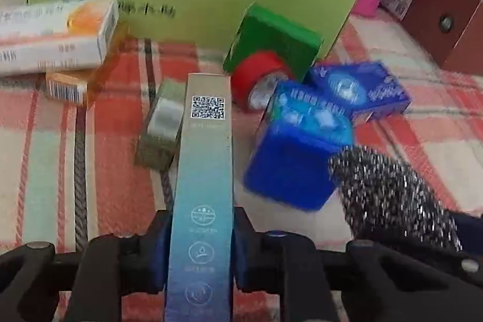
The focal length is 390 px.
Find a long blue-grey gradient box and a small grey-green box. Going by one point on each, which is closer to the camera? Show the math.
Long blue-grey gradient box: at (203, 187), depth ≈ 14.2 cm
Small grey-green box: at (162, 128), depth ≈ 23.1 cm
Compare the depths: 14.2 < 23.1
Closer to the camera: long blue-grey gradient box
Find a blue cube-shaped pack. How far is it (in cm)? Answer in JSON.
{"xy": [290, 155], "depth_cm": 21.9}
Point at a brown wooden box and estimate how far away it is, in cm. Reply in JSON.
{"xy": [480, 24], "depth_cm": 39.1}
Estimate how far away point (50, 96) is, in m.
0.258
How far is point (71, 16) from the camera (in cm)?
25.5
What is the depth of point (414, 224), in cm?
14.4
